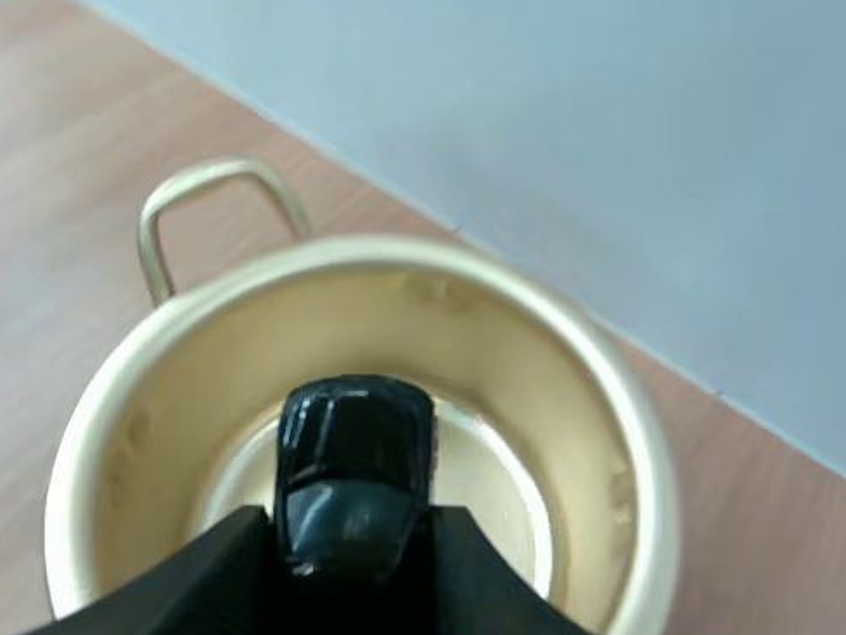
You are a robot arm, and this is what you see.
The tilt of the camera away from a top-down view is 37 deg.
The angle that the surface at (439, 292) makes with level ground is 75 deg.
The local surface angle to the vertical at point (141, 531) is 7 deg.
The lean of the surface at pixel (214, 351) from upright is 1 deg.
